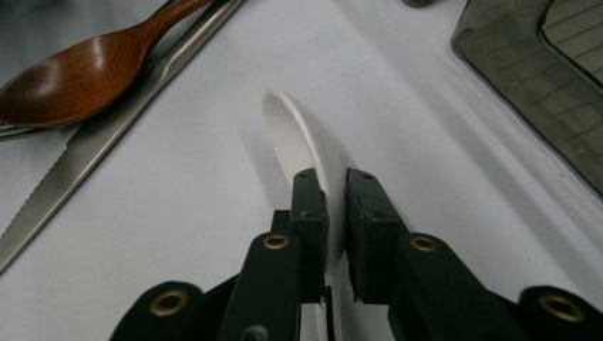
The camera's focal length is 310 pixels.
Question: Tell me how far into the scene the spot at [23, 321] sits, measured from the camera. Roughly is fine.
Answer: About 111 mm.

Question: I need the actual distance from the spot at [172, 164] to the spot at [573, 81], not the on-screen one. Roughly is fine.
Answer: About 154 mm.

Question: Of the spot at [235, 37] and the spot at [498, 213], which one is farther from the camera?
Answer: The spot at [235, 37].

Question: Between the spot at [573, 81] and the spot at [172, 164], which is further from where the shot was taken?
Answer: The spot at [172, 164].

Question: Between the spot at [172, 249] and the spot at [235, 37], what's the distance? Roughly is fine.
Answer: About 113 mm.

